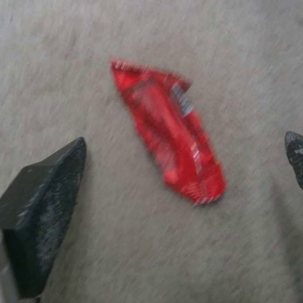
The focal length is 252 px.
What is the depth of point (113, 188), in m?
0.122
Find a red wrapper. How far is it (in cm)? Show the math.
Position in the image: (170, 134)
Opposite edges: (142, 140), (197, 114)
Apparent size = √((197 − 142)² + (140 − 114)²) = 61 px
Physical size ≈ 3.2 cm
Depth = focal length × physical size / apparent size = 252 × 3.2 / 61 = 13.2 cm
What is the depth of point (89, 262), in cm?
10.9
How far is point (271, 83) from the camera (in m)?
0.172
